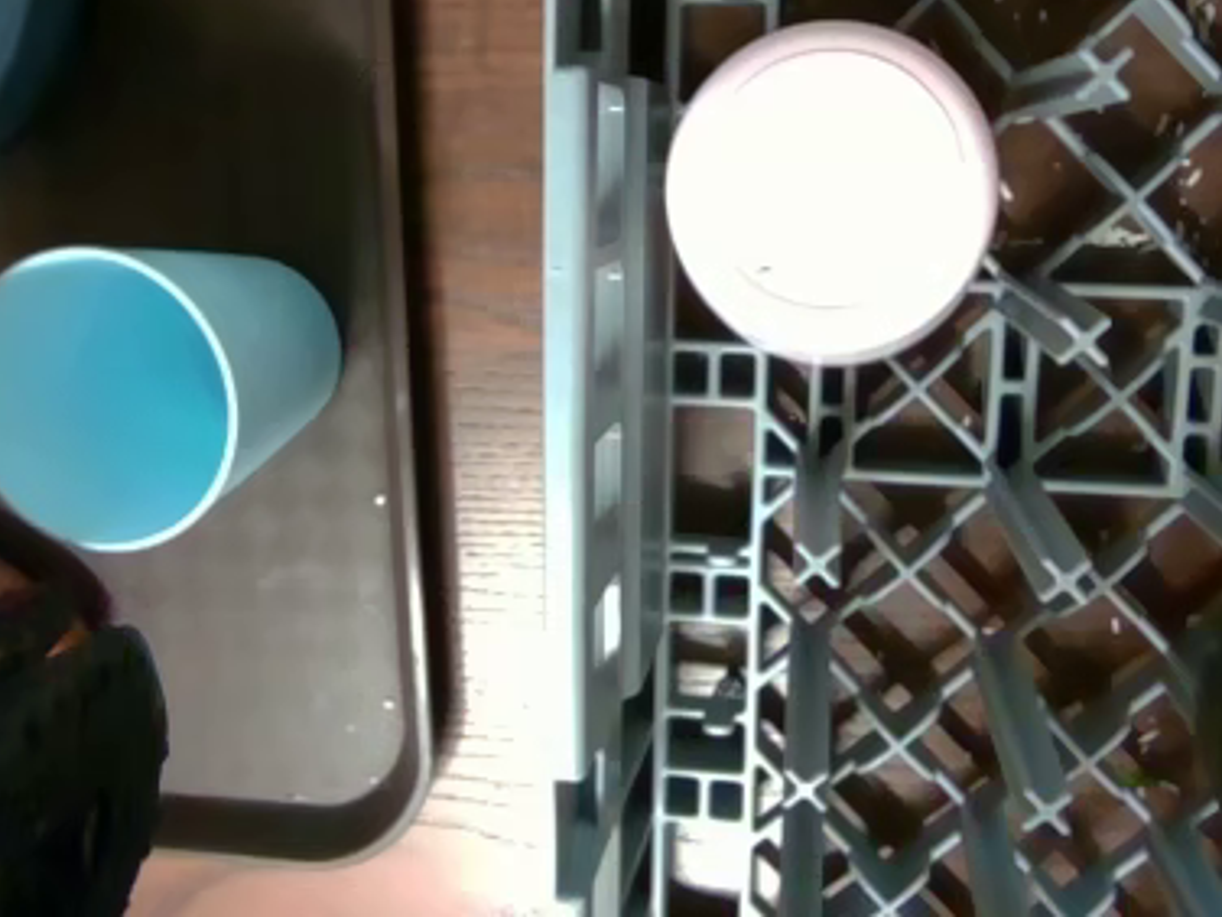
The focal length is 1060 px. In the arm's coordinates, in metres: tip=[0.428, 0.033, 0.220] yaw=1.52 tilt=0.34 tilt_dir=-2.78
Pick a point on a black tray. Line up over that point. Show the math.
Black tray: at (209, 141)
Spot straight below the gripper: (768, 368)
Offset right in the image ≈ -0.178 m
Offset up in the image ≈ 0.065 m
Image right, in the arm's axes = (cos(yaw), sin(yaw)) = (cos(1.52), sin(1.52)) = (0.051, 0.999)
Image up, in the arm's axes = (-sin(yaw), cos(yaw)) = (-0.999, 0.051)
Move = offset right × image right + offset up × image up = -0.178 × (0.051, 0.999) + 0.065 × (-0.999, 0.051) = (-0.074, -0.175) m
New position = tip + move = (0.428, 0.033) + (-0.074, -0.175) = (0.354, -0.142) m
Length of the move = √((-0.074)² + (-0.175)²) = 0.190 m
Already lined up (within 0.02 m)? 0.190 ≥ 0.02, so no
